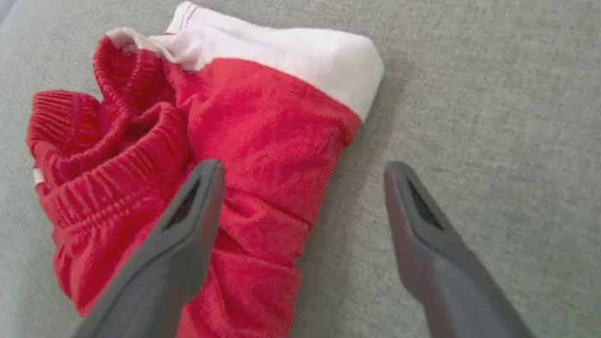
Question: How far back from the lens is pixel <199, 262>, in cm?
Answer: Maybe 8.7 centimetres.

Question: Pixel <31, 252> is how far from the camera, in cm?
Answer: Approximately 26.0 centimetres.

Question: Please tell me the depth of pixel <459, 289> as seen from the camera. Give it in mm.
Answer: Its depth is about 76 millimetres.

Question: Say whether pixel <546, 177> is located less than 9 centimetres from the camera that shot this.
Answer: Nope

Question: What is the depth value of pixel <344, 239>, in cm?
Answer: 15.5 centimetres.

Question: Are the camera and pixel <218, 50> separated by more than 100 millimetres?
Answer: Yep

